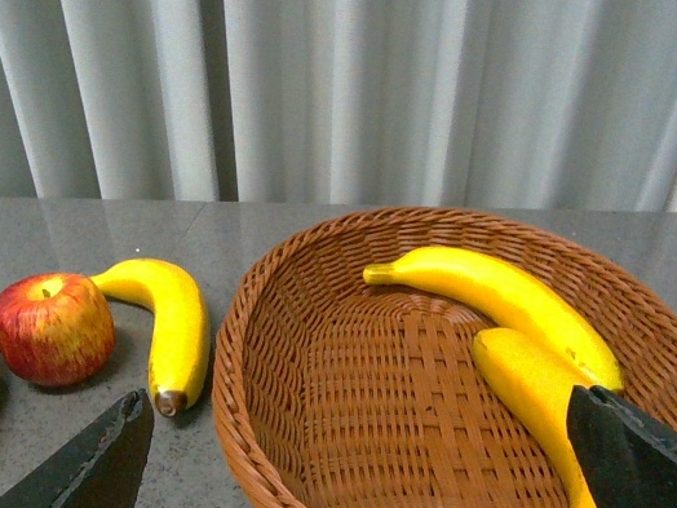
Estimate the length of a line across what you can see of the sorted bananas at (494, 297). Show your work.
Physical size ≈ 15.6 cm
Endpoints: (401, 257), (608, 346)
Size in the image = √((608 - 401)² + (346 - 257)²) = 225 px
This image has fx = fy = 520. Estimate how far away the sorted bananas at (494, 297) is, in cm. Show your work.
Depth = focal length · physical size / size in the image = 520 · 15.6 / 225 = 36.1 cm
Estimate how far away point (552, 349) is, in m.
0.311
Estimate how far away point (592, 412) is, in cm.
9.3
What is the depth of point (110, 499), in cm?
8.2
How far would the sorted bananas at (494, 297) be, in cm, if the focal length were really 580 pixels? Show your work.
Depth = focal length · physical size / size in the image = 580 · 15.6 / 225 = 40.2 cm
